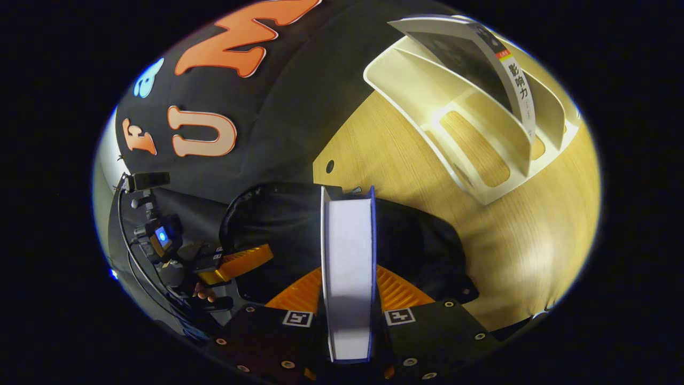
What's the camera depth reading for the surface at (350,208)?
4.5 inches from the camera.
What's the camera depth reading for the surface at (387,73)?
7.9 inches from the camera.
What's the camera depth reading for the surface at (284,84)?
14.8 inches from the camera.
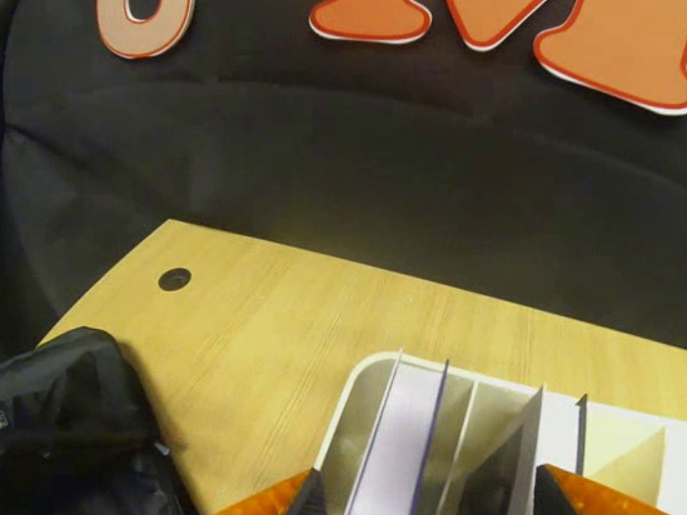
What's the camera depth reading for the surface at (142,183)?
27.2 inches from the camera.
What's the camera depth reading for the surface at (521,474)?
6.7 inches from the camera.
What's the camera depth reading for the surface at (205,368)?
19.1 inches from the camera.
